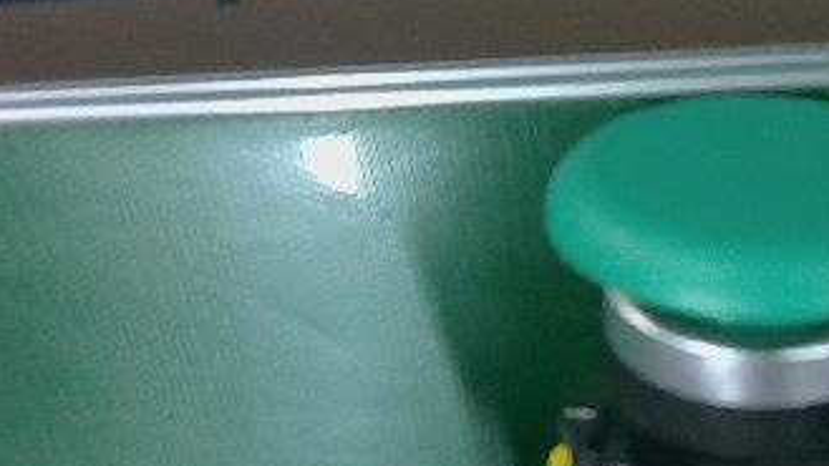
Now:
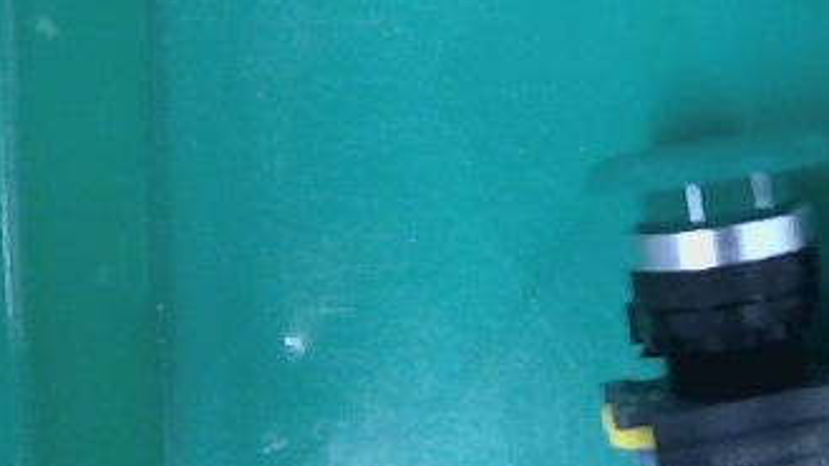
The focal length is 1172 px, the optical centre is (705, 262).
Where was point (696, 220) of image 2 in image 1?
moved
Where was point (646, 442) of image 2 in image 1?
moved
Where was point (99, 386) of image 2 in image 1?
out of view
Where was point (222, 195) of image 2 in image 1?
out of view
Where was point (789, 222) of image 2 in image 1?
moved
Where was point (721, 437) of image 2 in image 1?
moved
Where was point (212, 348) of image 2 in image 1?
out of view
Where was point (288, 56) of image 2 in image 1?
out of view
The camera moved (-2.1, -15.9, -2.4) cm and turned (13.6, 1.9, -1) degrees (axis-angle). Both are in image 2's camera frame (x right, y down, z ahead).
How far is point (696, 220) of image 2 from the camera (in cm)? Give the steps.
Match in image 1: it moved, so can't triangulate
Estimated depth ≈ 17.2 cm
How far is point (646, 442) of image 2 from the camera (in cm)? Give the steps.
Match in image 1: it moved, so can't triangulate
Estimated depth ≈ 17.3 cm
